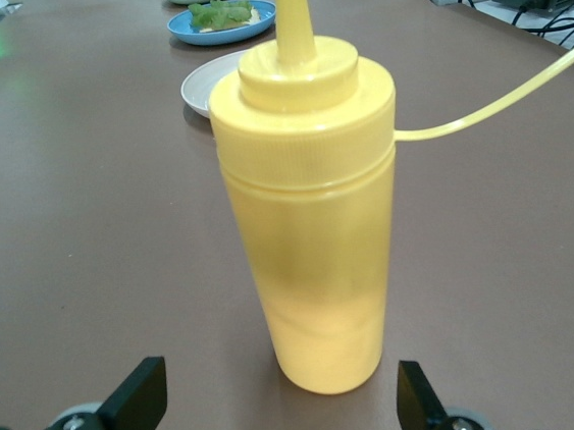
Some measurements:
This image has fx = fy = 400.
Query: Check the distance from my fingertips to the yellow squeeze bottle. Use a full sentence.
Result: The yellow squeeze bottle sits 0.076 m from the gripper's fingertips.
